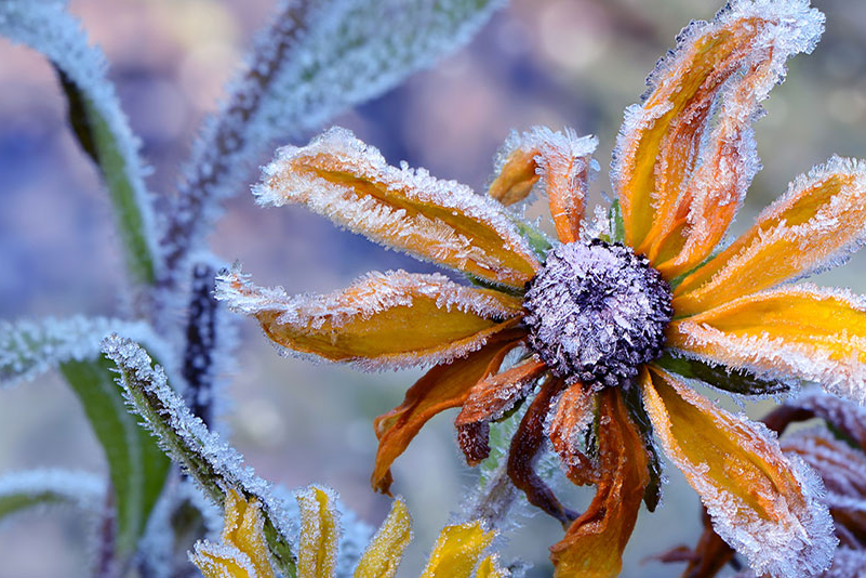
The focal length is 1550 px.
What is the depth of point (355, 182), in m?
0.164
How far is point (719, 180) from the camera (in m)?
0.165
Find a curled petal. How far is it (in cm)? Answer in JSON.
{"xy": [377, 318], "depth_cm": 16.4}
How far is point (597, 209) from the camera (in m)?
0.175
